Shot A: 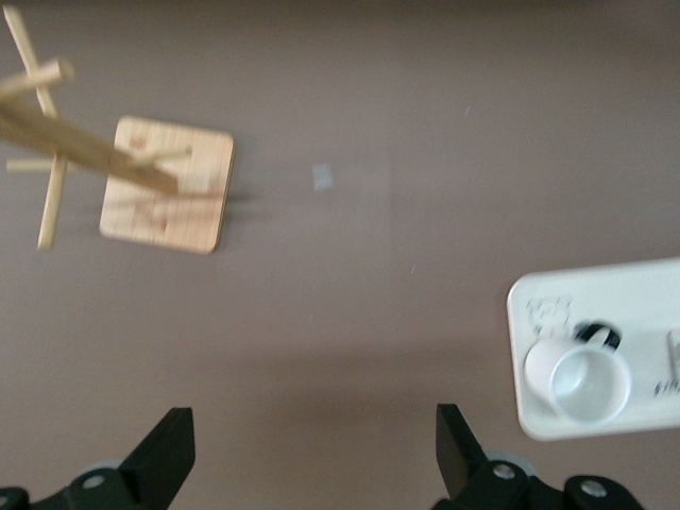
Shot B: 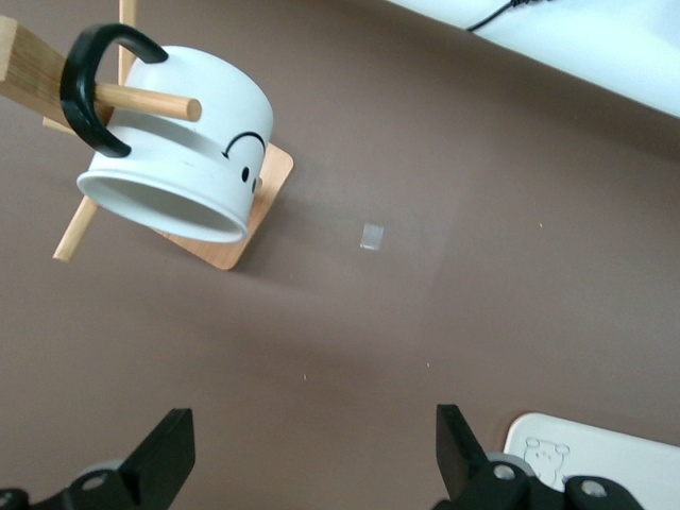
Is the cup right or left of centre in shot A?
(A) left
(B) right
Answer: B
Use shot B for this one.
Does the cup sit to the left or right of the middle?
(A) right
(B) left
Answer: B
